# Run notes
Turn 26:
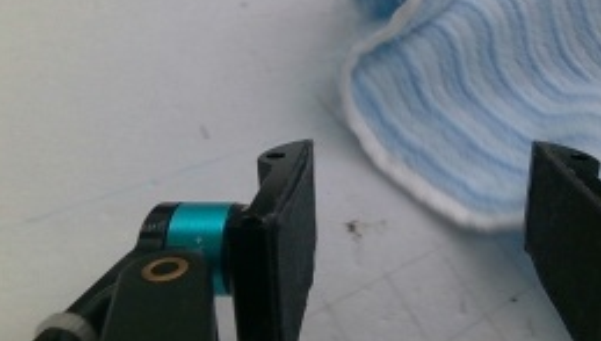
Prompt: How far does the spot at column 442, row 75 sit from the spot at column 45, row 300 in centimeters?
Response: 13.1

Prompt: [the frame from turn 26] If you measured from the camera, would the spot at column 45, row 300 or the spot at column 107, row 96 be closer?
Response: spot at column 45, row 300

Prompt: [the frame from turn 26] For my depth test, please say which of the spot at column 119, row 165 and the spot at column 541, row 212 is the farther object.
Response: spot at column 119, row 165

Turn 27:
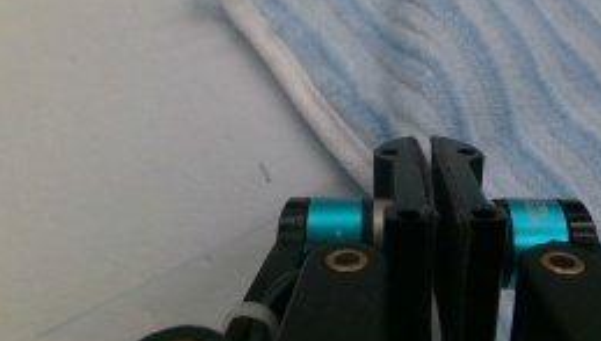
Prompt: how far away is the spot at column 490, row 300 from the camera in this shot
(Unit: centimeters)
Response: 7.6

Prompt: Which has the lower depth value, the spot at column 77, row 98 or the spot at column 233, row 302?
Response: spot at column 233, row 302

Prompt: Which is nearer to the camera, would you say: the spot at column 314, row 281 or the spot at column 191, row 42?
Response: spot at column 314, row 281

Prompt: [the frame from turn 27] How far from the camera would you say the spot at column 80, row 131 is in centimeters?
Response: 12.9

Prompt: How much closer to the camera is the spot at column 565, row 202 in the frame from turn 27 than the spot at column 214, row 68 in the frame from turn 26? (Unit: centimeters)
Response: 10.9

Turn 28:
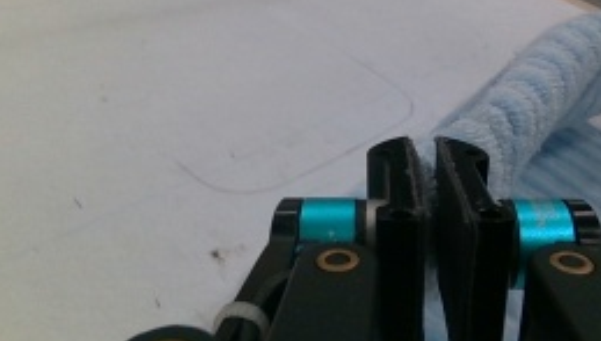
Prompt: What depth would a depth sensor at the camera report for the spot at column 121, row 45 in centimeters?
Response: 30.1

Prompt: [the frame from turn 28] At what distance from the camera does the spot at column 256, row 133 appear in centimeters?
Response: 25.4

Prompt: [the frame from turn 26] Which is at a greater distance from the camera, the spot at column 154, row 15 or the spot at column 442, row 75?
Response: spot at column 154, row 15

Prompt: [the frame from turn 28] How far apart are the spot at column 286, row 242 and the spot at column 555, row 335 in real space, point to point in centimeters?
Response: 4.2

